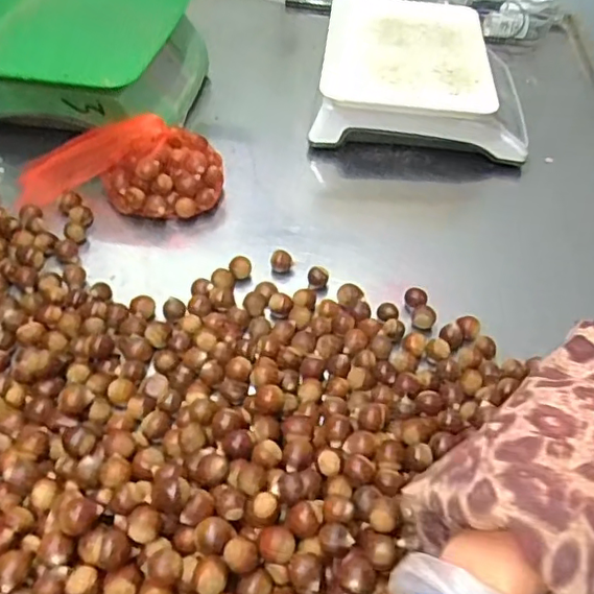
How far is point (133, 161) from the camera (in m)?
0.65
